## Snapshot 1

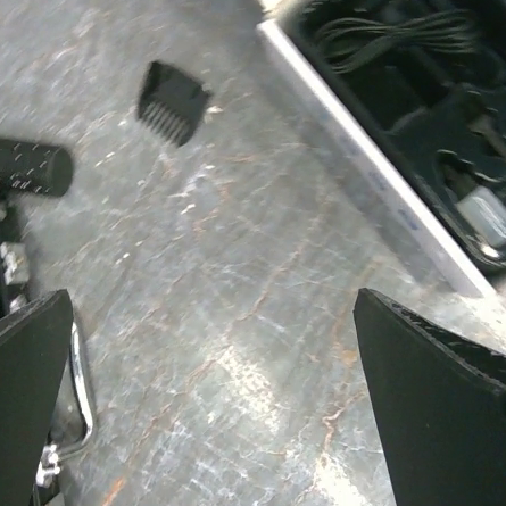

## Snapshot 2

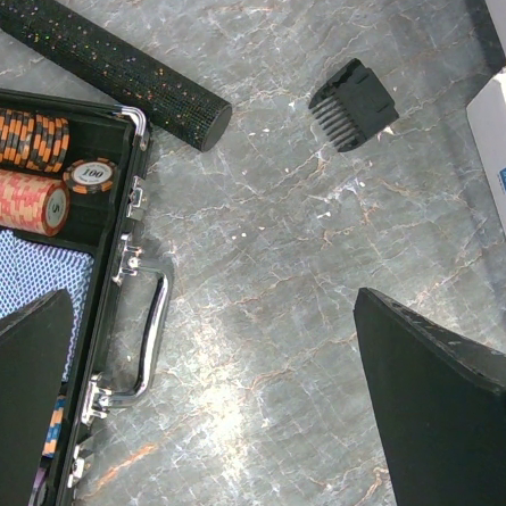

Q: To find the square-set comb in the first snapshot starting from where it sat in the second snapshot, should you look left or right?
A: left
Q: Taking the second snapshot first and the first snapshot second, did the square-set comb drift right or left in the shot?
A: left
